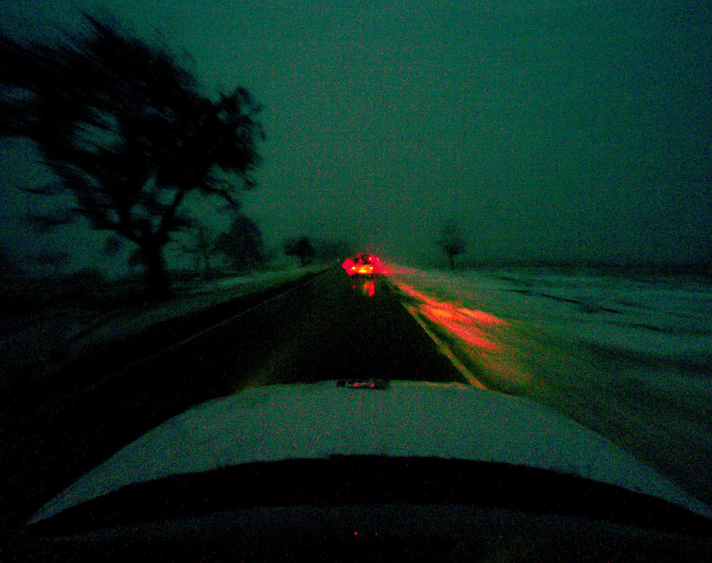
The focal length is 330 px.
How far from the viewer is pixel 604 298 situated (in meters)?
12.9

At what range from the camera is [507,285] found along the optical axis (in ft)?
63.0

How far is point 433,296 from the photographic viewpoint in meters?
11.3

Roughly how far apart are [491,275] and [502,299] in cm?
1496

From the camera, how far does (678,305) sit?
11033 millimetres

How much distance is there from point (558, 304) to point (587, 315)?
160 cm

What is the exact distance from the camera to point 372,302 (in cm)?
1076

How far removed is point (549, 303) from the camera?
1093 cm

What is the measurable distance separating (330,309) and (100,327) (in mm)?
5260

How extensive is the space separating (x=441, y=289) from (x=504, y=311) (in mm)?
6825

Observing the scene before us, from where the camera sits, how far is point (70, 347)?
5.52 meters

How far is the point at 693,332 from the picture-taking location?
6.31m

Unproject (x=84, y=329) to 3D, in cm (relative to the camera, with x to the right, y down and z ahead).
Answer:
(-578, 99, 732)

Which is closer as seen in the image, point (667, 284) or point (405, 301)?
point (405, 301)

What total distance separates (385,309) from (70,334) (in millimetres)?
6825

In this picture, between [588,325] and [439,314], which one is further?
[439,314]

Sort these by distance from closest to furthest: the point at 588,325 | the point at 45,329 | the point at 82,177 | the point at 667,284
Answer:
the point at 588,325 < the point at 45,329 < the point at 82,177 < the point at 667,284

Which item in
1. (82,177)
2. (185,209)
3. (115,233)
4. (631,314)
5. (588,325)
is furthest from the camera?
(185,209)

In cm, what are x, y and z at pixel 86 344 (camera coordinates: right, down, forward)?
(-446, 103, 572)

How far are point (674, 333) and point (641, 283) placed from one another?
16.7m

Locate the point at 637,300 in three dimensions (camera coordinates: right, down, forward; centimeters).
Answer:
(1066, 68, 1258)

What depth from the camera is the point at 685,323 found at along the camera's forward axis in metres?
7.85

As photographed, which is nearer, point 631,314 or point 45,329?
point 45,329
